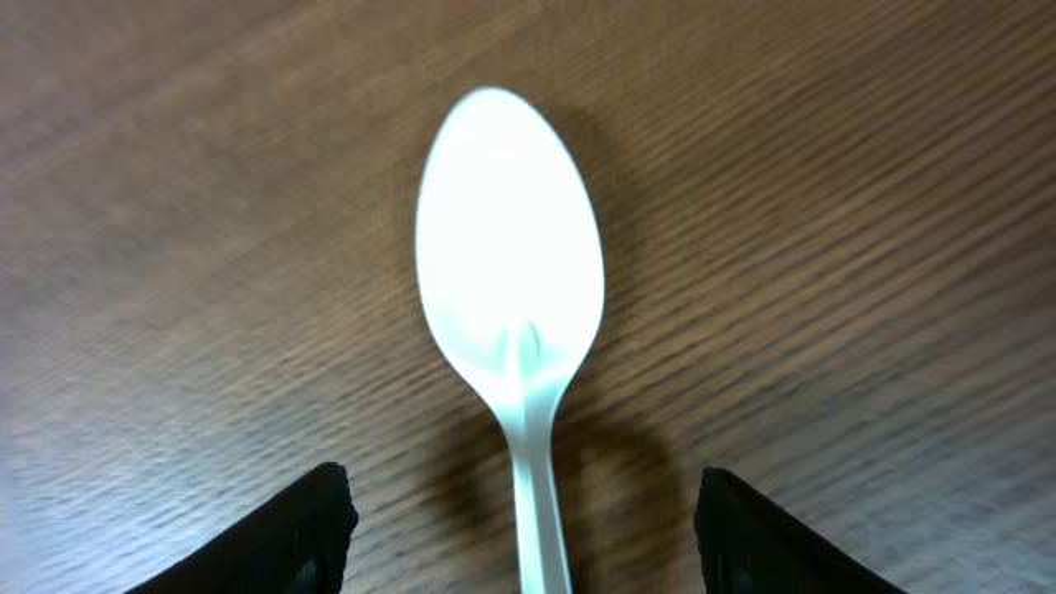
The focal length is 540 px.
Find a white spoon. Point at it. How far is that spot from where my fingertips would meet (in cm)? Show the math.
Where the fingertips would meet: pixel (521, 492), depth ≈ 9.5 cm
White spoon: pixel (507, 246), depth ≈ 11.2 cm
Ahead = object depth − fingertip depth = 11.2 − 9.5 = 1.7 cm
Right of the fingertips ≈ -0.3 cm
Down from the fingertips ≈ -4.5 cm
Distance = √(ahead² + right² + down²) = √(1.7² + (-0.3)² + (-4.5)²) = 4.8 cm
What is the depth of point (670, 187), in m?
0.12
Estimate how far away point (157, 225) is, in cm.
13.2
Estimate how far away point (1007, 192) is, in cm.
10.7
